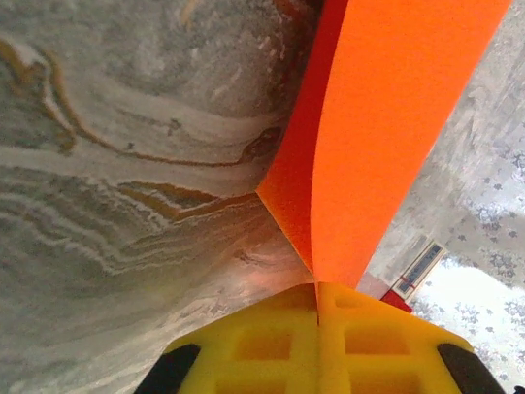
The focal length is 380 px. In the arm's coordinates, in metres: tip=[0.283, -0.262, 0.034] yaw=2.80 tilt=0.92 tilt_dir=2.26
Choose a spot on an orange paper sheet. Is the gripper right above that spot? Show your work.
Orange paper sheet: at (404, 35)
Going straight down, the gripper lands at: (257, 253)
Error right in the image ~ 0.045 m
Error up in the image ~ 0.047 m
Image right, in the arm's axes = (cos(yaw), sin(yaw)) = (cos(2.80), sin(2.80)) = (-0.942, 0.335)
Image up, in the arm's axes = (-sin(yaw), cos(yaw)) = (-0.335, -0.942)
Move = error right * image right + error up * image up = 0.045 * (-0.942, 0.335) + 0.047 * (-0.335, -0.942) = (-0.058, -0.029) m
New position = tip + move = (0.283, -0.262) + (-0.058, -0.029) = (0.225, -0.291) m
Distance to move = sqrt((-0.058)**2 + (-0.029)**2) = 0.065 m
Lined up (within 0.02 m)? 0.065 >= 0.02, so no
